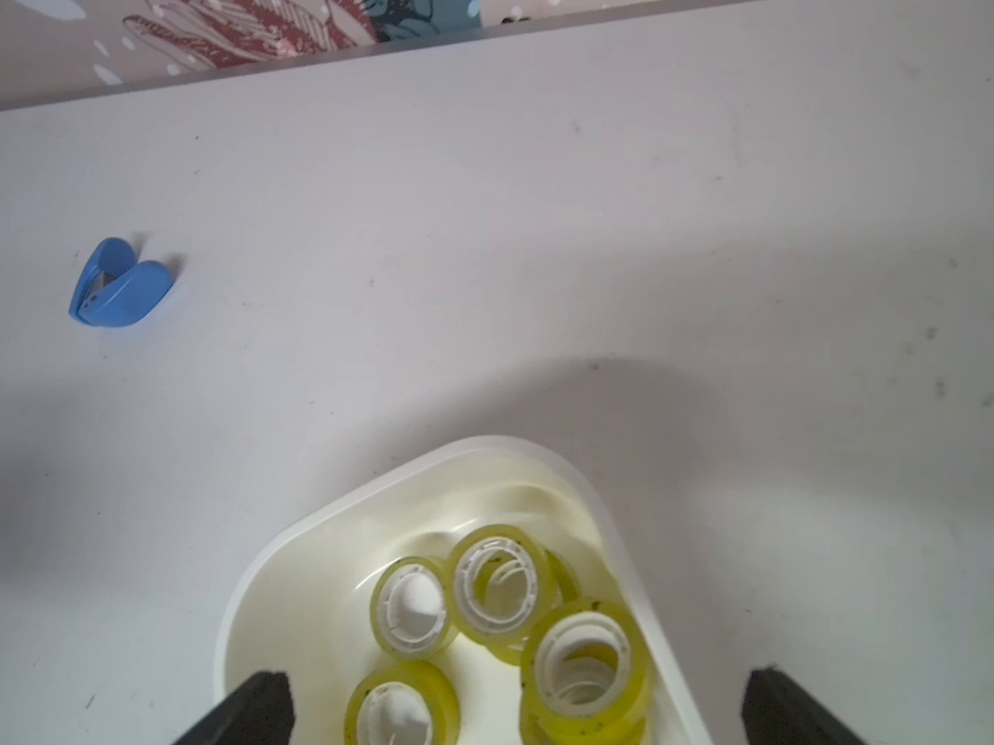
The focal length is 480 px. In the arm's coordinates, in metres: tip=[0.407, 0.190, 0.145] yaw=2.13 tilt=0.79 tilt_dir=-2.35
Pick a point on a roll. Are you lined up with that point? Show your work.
Roll: at (584, 662)
Spot straight below the gripper: (570, 640)
Error right in the image ≈ 0.005 m
Error up in the image ≈ -0.008 m
Image right, in the arm's axes = (cos(yaw), sin(yaw)) = (cos(2.13), sin(2.13)) = (-0.531, 0.848)
Image up, in the arm's axes = (-sin(yaw), cos(yaw)) = (-0.848, -0.531)
Move = error right × image right + error up × image up = 0.005 × (-0.531, 0.848) + (-0.008) × (-0.848, -0.531) = (0.004, 0.008) m
Goal = tip + move = (0.407, 0.190) + (0.004, 0.008) = (0.411, 0.198) m
Length of the move = √(0.004² + 0.008²) = 0.009 m
Lined up (within 0.02 m)? 0.009 < 0.02, so yes
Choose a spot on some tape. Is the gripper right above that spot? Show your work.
Tape: at (404, 703)
Spot straight below the gripper: (570, 640)
Error right in the image ≈ -0.083 m
Error up in the image ≈ -0.032 m
Image right, in the arm's axes = (cos(yaw), sin(yaw)) = (cos(2.13), sin(2.13)) = (-0.531, 0.848)
Image up, in the arm's axes = (-sin(yaw), cos(yaw)) = (-0.848, -0.531)
Move = error right × image right + error up × image up = -0.083 × (-0.531, 0.848) + (-0.032) × (-0.848, -0.531) = (0.071, -0.053) m
Goal = tip + move = (0.407, 0.190) + (0.071, -0.053) = (0.478, 0.137) m
Length of the move = √(0.071² + (-0.053)²) = 0.089 m
Lined up (within 0.02 m)? 0.089 ≥ 0.02, so no
